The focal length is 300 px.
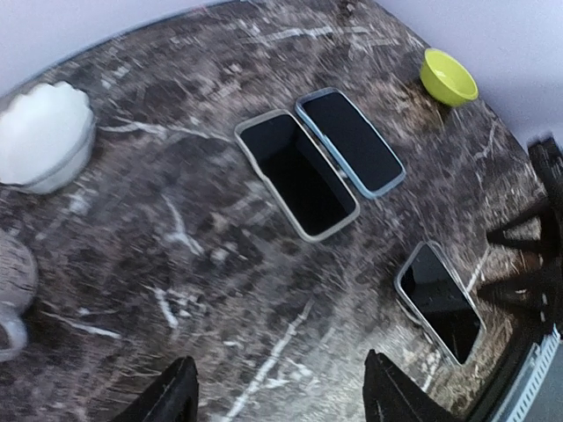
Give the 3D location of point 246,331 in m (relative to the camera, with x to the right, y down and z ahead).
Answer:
(-0.025, 0.108, 0.258)

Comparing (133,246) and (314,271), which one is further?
(314,271)

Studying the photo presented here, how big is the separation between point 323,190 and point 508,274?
12.40 inches

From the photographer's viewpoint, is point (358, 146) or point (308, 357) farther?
point (358, 146)

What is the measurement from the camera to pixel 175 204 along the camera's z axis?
0.290 metres

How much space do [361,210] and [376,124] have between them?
140 mm

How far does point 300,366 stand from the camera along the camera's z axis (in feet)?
0.836

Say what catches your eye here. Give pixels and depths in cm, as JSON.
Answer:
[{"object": "blue-rimmed case", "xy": [351, 141], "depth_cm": 35.1}, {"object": "pale-rimmed case", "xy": [299, 174], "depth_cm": 32.0}]

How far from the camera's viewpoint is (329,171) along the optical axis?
32.8 centimetres

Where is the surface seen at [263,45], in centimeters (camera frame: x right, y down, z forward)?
(-1.6, -25.1, 40.8)

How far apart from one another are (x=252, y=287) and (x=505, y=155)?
1.693ft

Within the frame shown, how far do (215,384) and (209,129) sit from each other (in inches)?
10.45

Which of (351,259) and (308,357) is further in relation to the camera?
(351,259)

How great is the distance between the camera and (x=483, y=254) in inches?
13.65

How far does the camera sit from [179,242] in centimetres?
27.7

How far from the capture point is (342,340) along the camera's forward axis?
27.1 centimetres

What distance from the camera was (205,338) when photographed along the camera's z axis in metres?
0.249

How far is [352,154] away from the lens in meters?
0.345
